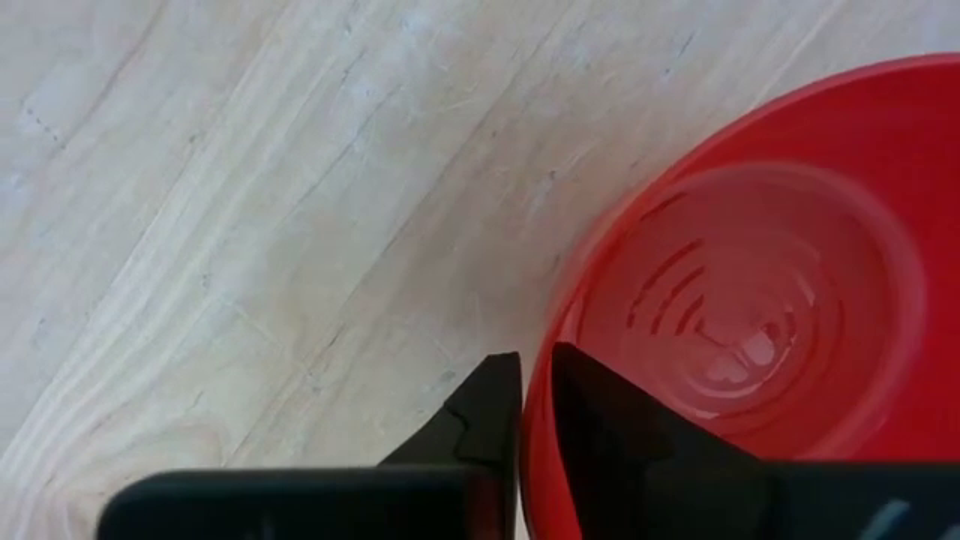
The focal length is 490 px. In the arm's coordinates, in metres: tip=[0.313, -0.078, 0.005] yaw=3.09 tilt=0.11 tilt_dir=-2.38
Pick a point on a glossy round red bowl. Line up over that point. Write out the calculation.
Glossy round red bowl: at (761, 290)
Spot straight below the gripper: (523, 343)
Offset right in the image ≈ 0.055 m
Offset up in the image ≈ 0.014 m
Image right, in the arm's axes = (cos(yaw), sin(yaw)) = (cos(3.09), sin(3.09)) = (-0.999, 0.052)
Image up, in the arm's axes = (-sin(yaw), cos(yaw)) = (-0.052, -0.999)
Move = offset right × image right + offset up × image up = 0.055 × (-0.999, 0.052) + 0.014 × (-0.052, -0.999) = (-0.056, -0.011) m
New position = tip + move = (0.313, -0.078) + (-0.056, -0.011) = (0.257, -0.089) m
Length of the move = √((-0.056)² + (-0.011)²) = 0.057 m
Lined up before moving (within 0.02 m)? 0.057 ≥ 0.02, so no
